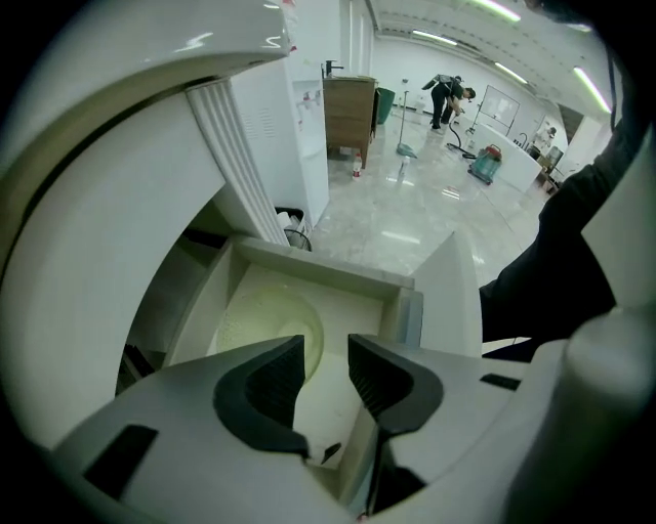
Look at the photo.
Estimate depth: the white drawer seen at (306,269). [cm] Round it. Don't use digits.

eighteen centimetres

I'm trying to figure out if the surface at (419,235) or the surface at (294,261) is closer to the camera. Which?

the surface at (294,261)

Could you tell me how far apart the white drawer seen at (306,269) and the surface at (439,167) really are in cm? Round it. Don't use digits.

two hundred five centimetres

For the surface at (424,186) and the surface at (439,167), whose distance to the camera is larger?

the surface at (439,167)

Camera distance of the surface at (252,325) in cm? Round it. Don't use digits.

eighteen centimetres

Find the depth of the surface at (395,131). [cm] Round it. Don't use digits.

one hundred ninety-one centimetres

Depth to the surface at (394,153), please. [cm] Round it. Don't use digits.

one hundred forty-nine centimetres

